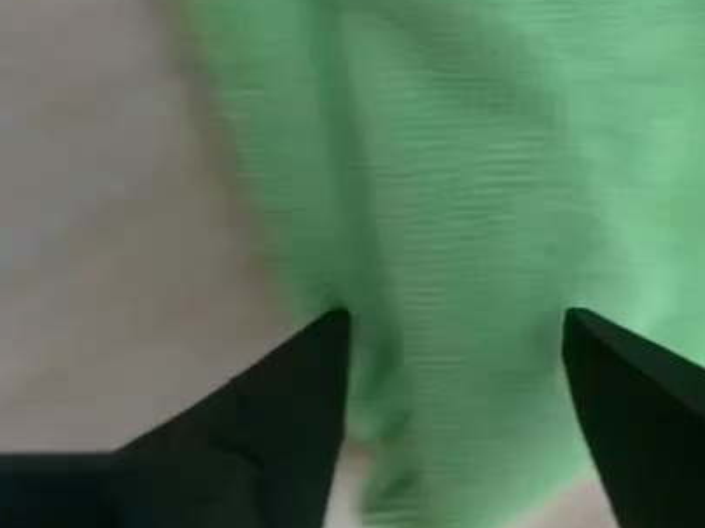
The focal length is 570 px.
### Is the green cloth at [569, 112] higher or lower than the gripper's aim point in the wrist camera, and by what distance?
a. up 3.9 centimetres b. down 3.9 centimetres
a.

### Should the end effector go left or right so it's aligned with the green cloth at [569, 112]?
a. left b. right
b.

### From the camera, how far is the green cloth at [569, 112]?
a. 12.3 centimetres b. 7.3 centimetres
a.

